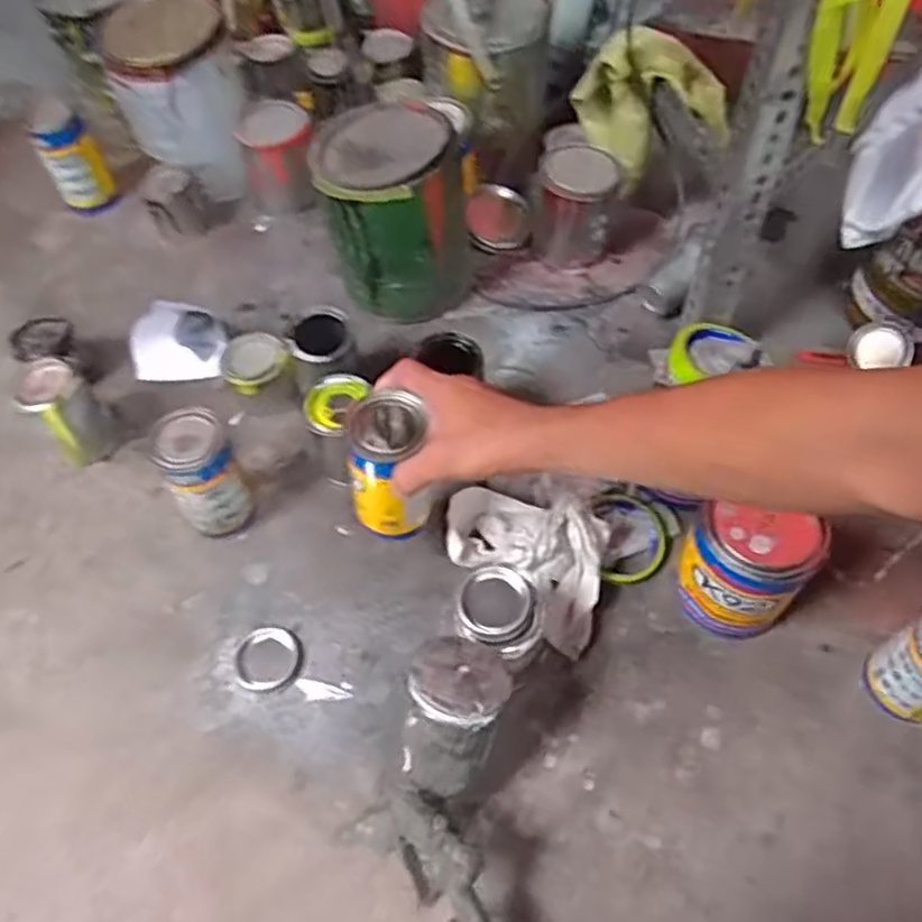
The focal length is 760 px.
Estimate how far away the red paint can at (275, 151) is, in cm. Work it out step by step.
Edges: (273, 99), (276, 216)
Physical size ≈ 15.8 cm
Size in pixels = √((276 − 273)² + (216 − 99)²) = 117 px
Depth = focal length × physical size ÷ size in pixels = 760 × 15.8 ÷ 117 = 102.6 cm
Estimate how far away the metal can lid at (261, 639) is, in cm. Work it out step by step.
Edges: (232, 659), (304, 659)
Physical size ≈ 6.9 cm
Size in pixels = 304 − 232 = 72 px
Depth = focal length × physical size ÷ size in pixels = 760 × 6.9 ÷ 72 = 72.8 cm
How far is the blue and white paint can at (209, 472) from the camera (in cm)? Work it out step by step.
Edges: (173, 411), (234, 534)
Physical size ≈ 13.6 cm
Size in pixels = √((234 − 173)² + (534 − 411)²) = 137 px
Depth = focal length × physical size ÷ size in pixels = 760 × 13.6 ÷ 137 = 75.4 cm
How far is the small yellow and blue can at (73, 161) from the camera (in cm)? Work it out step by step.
Edges: (40, 100), (101, 208)
Physical size ≈ 17.3 cm
Size in pixels = √((101 − 40)² + (208 − 100)²) = 124 px
Depth = focal length × physical size ÷ size in pixels = 760 × 17.3 ÷ 124 = 106.0 cm
